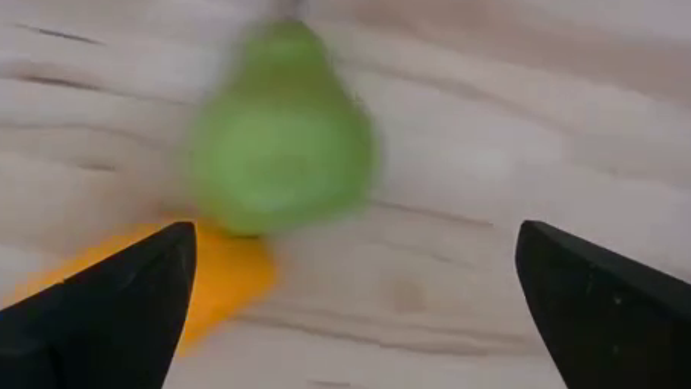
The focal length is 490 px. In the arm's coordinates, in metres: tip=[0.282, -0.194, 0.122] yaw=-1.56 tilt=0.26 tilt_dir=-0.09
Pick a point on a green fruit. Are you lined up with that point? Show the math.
Green fruit: at (281, 163)
Spot straight below the gripper: (331, 189)
Gap right in the image ≈ -0.018 m
Gap up in the image ≈ 0.010 m
Image right, in the arm's axes = (cos(yaw), sin(yaw)) = (cos(-1.56), sin(-1.56)) = (0.011, -1.000)
Image up, in the arm's axes = (-sin(yaw), cos(yaw)) = (1.000, 0.011)
Move = gap right * image right + gap up * image up = -0.018 * (0.011, -1.000) + 0.010 * (1.000, 0.011) = (0.010, 0.018) m
New position = tip + move = (0.282, -0.194) + (0.010, 0.018) = (0.292, -0.176) m
Distance to move = sqrt(0.010^2 + 0.018^2) = 0.021 m
Lined up (within 0.02 m)? 0.021 >= 0.02, so no
